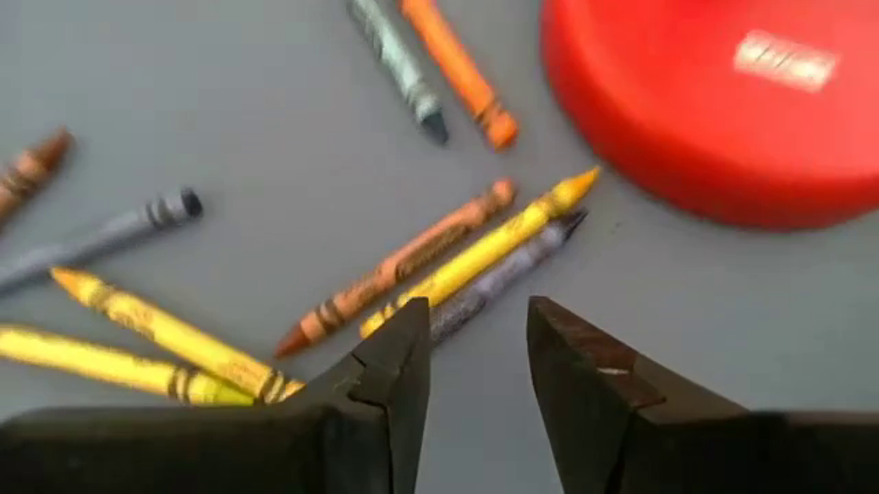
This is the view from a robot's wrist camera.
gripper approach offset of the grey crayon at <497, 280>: 0.032 meters
